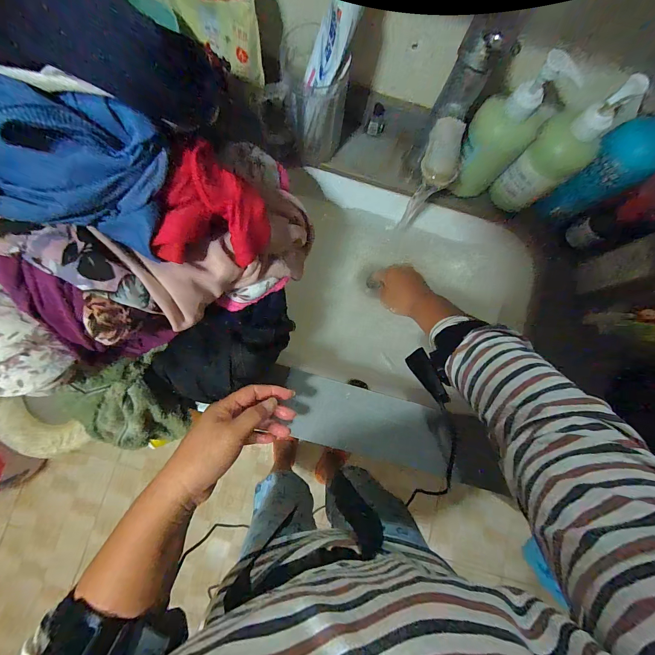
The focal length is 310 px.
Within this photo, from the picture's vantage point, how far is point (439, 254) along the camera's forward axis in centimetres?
55.3

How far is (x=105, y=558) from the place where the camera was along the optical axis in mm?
248

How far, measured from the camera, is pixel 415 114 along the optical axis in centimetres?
44.0

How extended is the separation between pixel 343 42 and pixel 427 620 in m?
0.447

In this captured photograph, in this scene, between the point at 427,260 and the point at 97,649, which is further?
the point at 427,260

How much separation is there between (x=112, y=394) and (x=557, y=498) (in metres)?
0.407

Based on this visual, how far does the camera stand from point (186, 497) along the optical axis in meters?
0.267

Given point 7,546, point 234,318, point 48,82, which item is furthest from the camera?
point 7,546

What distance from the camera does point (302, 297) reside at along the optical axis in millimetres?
539

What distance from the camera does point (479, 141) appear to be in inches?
14.53

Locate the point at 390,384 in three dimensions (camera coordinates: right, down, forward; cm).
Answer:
(9.9, 9.1, 49.5)

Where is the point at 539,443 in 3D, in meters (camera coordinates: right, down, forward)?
(0.162, 0.088, 0.240)

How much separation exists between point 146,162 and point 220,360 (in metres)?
0.188

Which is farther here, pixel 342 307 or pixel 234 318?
pixel 342 307

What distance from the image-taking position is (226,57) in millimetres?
385

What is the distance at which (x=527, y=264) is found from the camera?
472 mm

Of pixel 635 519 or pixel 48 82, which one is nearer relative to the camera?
pixel 635 519

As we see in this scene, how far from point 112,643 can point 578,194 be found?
2.152ft

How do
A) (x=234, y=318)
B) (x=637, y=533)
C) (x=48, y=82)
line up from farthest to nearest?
(x=234, y=318)
(x=48, y=82)
(x=637, y=533)

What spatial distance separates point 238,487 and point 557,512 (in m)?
1.222

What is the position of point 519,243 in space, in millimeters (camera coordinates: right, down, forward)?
(293, -127, 477)

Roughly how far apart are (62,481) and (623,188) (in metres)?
1.733

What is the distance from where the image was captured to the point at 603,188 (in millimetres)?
390
